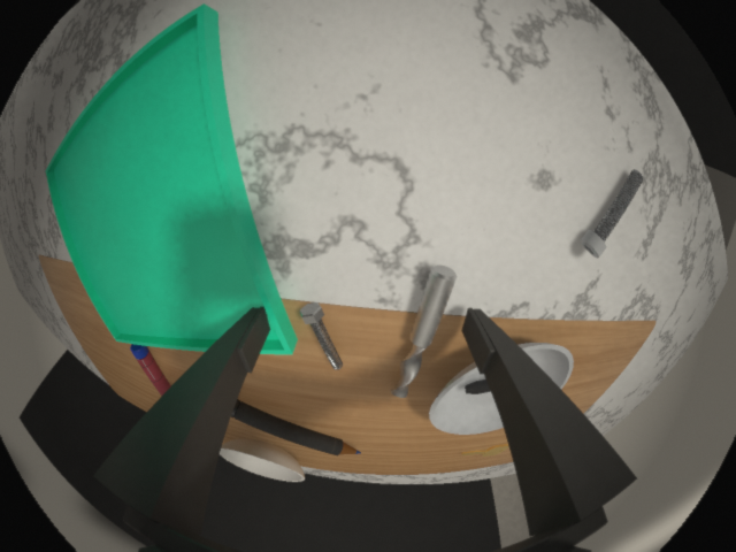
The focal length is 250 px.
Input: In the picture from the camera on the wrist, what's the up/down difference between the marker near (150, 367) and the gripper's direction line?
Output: 0.067 m down
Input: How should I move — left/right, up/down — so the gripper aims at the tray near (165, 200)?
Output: 0.090 m to the left, 0.056 m up
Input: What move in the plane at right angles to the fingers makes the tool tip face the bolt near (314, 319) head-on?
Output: 0.022 m to the left, 0.002 m up
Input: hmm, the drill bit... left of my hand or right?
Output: right
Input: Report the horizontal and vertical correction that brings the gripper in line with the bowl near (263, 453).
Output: 0.097 m to the left, 0.166 m down
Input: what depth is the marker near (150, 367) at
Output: 0.139 m
